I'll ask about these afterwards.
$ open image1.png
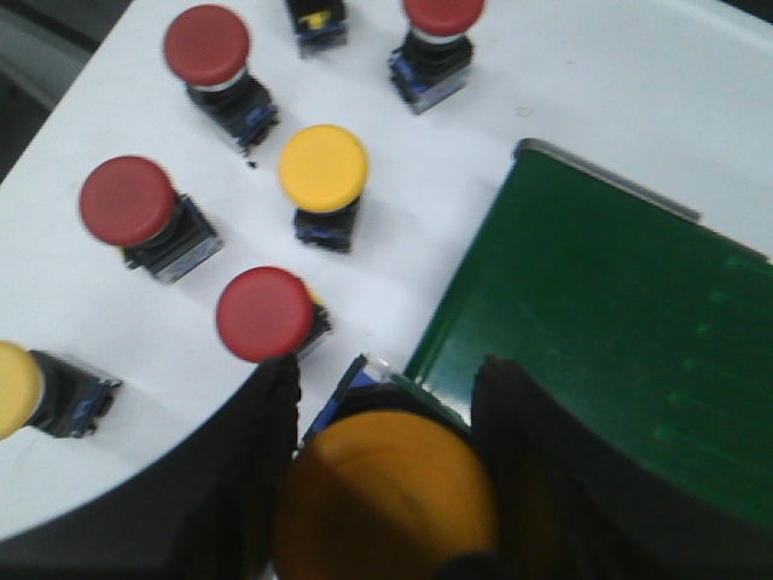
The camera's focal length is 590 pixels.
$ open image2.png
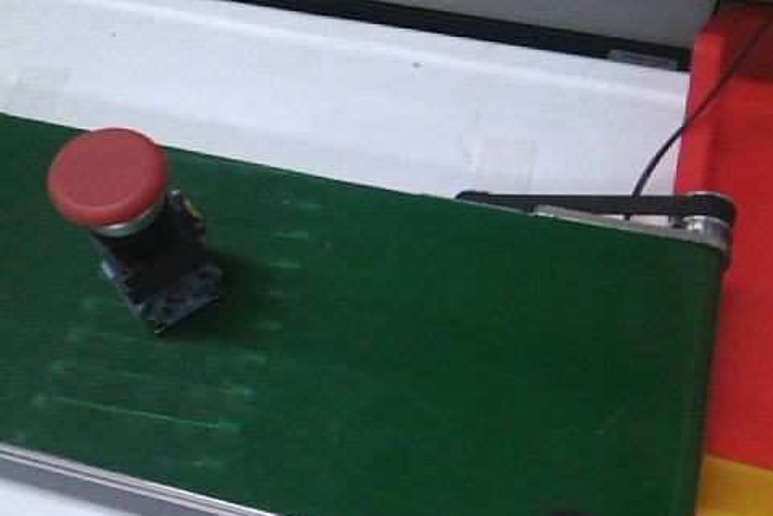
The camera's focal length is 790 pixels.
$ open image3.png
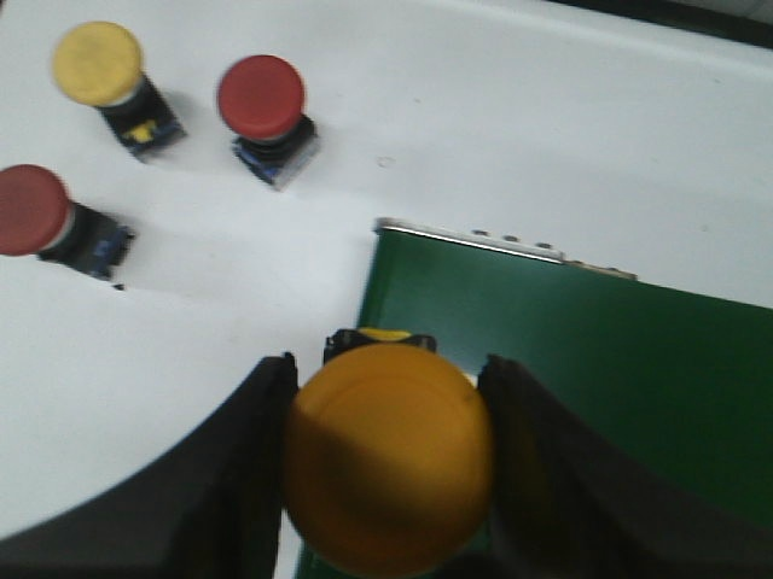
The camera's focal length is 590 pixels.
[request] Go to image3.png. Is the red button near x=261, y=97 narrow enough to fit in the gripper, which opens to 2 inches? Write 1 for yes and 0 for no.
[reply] 1
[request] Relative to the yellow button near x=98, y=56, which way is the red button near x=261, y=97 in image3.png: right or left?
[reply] right
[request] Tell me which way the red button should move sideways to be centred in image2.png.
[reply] right
